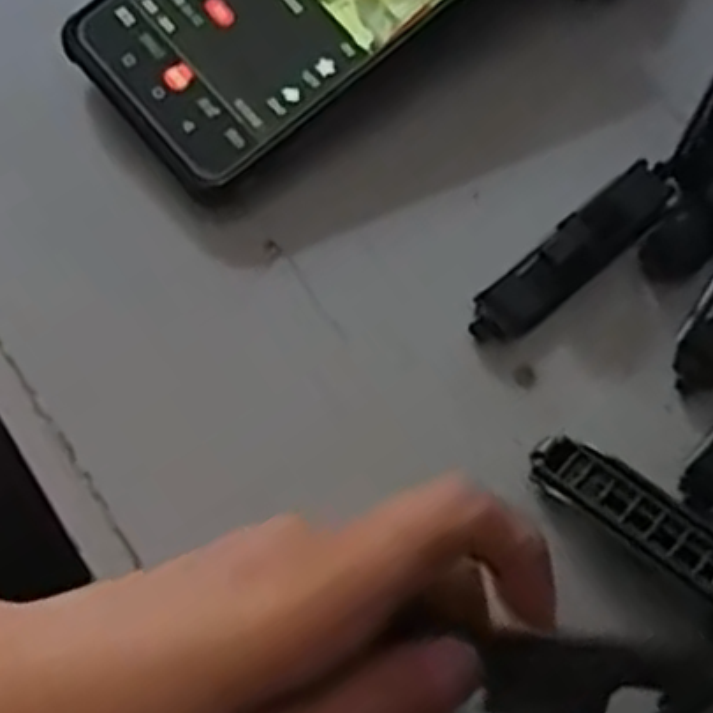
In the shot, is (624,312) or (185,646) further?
(624,312)

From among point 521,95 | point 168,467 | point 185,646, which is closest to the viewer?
point 185,646

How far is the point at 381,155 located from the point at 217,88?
5.6 cm

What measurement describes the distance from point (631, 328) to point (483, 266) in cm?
4.9

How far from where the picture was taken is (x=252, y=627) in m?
0.233

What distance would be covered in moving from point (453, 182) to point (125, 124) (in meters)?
0.107

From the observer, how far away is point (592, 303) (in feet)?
1.115

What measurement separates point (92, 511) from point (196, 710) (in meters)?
0.100

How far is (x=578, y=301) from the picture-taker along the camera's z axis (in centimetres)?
34.0

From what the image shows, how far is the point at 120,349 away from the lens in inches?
12.99

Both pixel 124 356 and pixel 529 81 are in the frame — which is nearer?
pixel 124 356

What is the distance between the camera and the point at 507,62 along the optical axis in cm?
36.0

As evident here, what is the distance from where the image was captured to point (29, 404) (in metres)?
0.327

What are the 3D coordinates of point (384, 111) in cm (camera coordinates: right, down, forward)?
(0.9, -7.9, 34.9)

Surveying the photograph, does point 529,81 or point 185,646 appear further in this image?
point 529,81

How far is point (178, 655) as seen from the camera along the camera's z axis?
230 mm

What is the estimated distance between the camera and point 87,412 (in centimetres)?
32.1

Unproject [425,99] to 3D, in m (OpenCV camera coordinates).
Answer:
(0.022, -0.083, 0.351)

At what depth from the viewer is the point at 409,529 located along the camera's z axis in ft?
0.801

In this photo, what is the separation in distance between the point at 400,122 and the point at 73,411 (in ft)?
0.445

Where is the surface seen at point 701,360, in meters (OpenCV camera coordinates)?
(0.105, 0.001, 0.332)

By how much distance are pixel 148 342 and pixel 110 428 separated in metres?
0.028

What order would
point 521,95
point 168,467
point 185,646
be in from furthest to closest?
1. point 521,95
2. point 168,467
3. point 185,646
